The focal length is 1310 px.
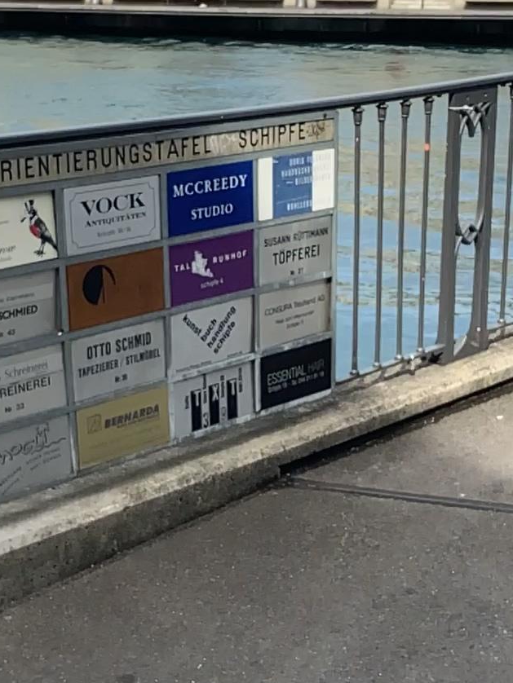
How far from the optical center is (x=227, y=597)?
10.9 ft

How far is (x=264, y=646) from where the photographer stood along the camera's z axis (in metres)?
3.09

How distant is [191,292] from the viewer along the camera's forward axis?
12.3ft

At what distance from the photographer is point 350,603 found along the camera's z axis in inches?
129

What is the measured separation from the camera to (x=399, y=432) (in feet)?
14.3

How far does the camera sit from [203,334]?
151 inches

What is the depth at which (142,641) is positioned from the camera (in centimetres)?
313

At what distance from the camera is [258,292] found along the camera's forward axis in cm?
397
